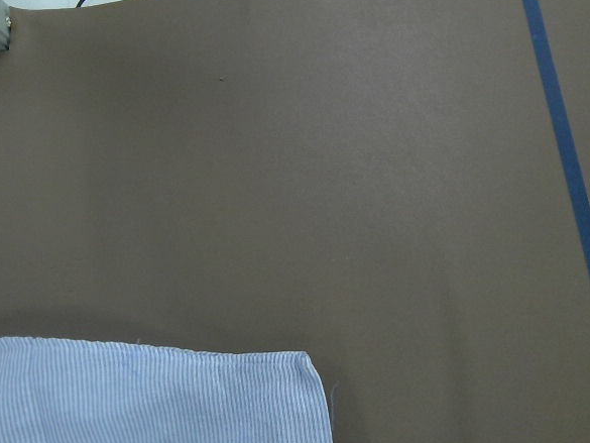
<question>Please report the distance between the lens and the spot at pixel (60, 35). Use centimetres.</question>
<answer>It's about 35.0 centimetres away.</answer>
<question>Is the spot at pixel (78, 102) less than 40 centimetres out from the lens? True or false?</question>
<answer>True.</answer>
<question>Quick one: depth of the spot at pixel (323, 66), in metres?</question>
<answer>About 0.324 metres.</answer>
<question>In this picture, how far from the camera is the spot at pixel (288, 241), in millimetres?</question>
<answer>Close to 296 millimetres.</answer>
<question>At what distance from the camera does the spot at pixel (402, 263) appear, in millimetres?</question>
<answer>About 287 millimetres from the camera.</answer>
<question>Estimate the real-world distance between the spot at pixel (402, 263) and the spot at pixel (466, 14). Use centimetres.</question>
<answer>Estimated: 17.9 centimetres.</answer>
